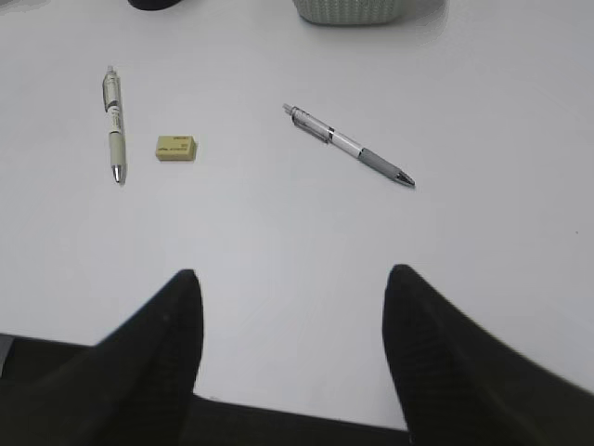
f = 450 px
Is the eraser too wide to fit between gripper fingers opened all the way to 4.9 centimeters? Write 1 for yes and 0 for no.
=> 0
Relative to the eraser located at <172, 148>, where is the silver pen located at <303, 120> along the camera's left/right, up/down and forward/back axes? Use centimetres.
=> Right by 12.1 centimeters, up by 2.7 centimeters and forward by 0.8 centimeters.
